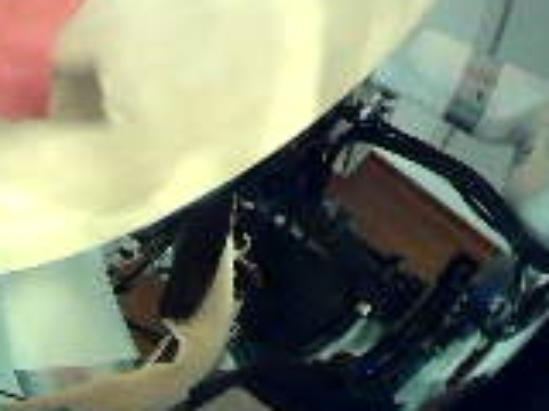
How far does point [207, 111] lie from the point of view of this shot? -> 11.8 centimeters
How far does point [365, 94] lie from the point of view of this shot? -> 36.7 centimeters
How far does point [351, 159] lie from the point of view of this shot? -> 132.8 centimeters
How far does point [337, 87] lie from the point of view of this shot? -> 20.2 centimeters
